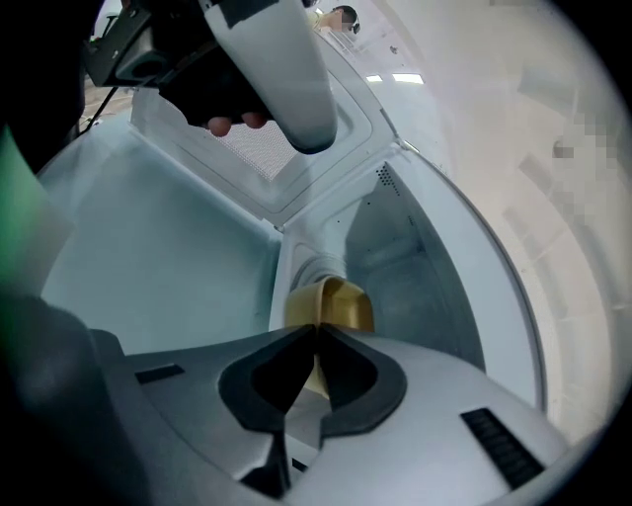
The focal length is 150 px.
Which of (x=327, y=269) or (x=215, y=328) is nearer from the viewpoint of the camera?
(x=215, y=328)

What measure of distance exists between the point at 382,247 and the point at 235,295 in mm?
321

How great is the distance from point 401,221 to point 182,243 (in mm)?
357

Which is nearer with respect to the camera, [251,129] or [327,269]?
[251,129]

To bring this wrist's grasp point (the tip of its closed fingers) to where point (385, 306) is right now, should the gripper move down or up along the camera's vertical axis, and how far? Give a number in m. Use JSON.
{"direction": "down", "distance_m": 0.082}

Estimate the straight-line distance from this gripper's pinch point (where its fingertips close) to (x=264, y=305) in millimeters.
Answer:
131

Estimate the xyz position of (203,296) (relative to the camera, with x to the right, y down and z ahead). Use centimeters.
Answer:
(-14.2, 5.8, 15.5)

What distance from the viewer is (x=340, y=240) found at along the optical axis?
32.0 centimetres

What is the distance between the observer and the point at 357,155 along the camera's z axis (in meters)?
0.167

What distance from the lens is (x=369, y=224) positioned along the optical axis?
0.290 meters

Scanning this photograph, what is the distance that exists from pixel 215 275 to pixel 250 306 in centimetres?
6.5

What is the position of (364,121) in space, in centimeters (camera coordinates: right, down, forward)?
(5.4, -14.7, 13.4)

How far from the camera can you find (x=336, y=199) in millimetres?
214

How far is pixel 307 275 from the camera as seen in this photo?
0.763ft

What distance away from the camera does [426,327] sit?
0.809 feet

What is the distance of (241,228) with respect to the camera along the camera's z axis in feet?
0.764

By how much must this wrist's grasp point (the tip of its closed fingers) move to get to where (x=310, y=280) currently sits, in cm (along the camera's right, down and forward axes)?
(-0.4, -0.5, 12.9)

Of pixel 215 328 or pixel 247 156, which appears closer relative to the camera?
pixel 215 328

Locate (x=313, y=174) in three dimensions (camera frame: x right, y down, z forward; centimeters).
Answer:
(-0.6, -10.4, 19.2)

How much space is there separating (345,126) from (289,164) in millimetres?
90

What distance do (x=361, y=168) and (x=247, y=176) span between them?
16.8cm

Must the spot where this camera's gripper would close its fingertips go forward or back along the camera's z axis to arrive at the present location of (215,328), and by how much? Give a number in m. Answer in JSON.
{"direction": "forward", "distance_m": 0.044}

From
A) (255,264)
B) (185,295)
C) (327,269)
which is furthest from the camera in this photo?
(327,269)

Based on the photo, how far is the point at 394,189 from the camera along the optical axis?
7.62 inches

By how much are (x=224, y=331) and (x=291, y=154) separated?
9.79 inches

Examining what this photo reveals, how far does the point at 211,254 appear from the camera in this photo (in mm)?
183

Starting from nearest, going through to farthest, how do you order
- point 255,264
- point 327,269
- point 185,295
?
point 185,295
point 255,264
point 327,269
